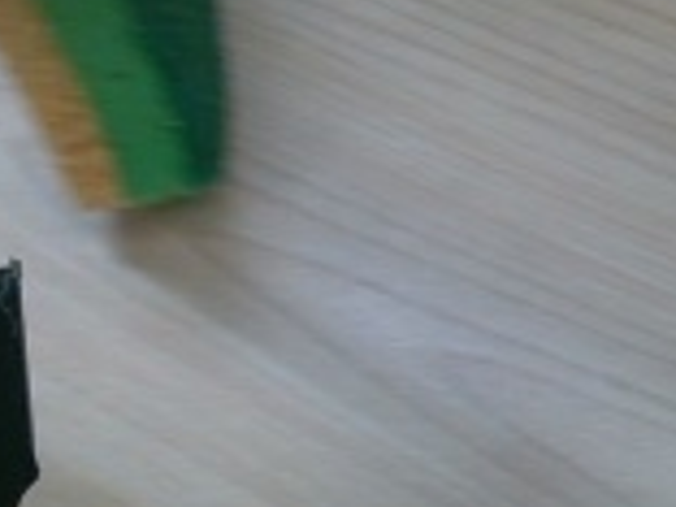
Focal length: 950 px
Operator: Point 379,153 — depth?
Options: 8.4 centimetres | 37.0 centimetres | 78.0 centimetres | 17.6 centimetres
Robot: 17.6 centimetres
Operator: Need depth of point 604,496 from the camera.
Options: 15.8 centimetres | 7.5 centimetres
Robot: 15.8 centimetres
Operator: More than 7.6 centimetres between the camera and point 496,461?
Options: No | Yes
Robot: Yes
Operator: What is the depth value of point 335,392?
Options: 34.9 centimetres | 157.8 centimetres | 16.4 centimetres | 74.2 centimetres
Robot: 16.4 centimetres
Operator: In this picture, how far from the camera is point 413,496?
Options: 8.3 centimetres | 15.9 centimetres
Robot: 15.9 centimetres
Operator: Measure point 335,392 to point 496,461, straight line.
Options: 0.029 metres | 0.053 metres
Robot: 0.029 metres
